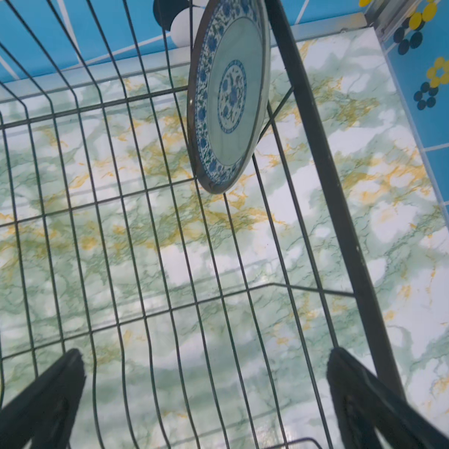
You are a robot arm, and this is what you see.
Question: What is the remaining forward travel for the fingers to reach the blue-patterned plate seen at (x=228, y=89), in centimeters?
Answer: 18.2 centimeters in the pointing direction.

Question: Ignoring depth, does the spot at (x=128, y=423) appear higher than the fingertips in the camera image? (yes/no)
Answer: No.

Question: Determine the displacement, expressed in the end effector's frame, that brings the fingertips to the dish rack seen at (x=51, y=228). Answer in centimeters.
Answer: It's 16.2 centimeters left, 4.0 centimeters down and 17.4 centimeters forward in the gripper's frame.

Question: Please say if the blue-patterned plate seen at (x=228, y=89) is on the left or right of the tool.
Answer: Right, I think.

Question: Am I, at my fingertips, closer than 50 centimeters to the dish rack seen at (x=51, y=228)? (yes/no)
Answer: Yes

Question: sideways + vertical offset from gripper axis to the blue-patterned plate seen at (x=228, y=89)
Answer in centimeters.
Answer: Go 2.4 centimeters right and 8.5 centimeters up.

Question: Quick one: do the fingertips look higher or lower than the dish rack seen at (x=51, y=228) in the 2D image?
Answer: The fingertips are lower in the 2D image.

